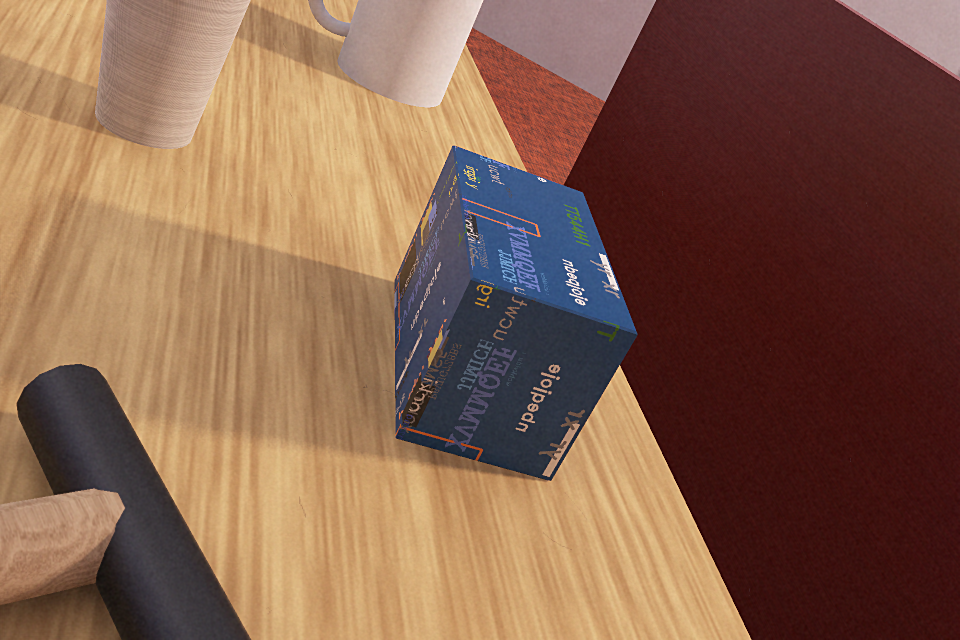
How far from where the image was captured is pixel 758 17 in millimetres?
1112

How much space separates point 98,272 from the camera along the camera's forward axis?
38.3cm

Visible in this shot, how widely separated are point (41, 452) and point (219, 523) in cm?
5.6

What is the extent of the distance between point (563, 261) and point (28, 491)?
0.202 metres

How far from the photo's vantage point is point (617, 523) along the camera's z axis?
0.385 m

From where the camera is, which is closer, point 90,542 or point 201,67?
point 90,542

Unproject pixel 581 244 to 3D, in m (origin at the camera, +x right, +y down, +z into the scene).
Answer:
(0.041, -0.031, 0.401)

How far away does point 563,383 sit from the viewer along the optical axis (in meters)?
0.364

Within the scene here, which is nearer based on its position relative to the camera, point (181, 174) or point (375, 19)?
point (181, 174)

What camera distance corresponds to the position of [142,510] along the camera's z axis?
260mm

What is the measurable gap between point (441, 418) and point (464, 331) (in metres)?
0.039

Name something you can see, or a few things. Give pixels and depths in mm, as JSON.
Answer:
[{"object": "box", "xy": [504, 318], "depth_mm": 347}]

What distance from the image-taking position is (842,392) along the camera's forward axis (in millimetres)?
851

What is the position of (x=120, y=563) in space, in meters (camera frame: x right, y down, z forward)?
(-0.091, 0.062, 0.250)

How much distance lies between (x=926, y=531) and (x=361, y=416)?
53.7cm

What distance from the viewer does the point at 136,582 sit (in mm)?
246

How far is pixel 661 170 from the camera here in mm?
1232

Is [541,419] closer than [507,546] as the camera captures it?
No
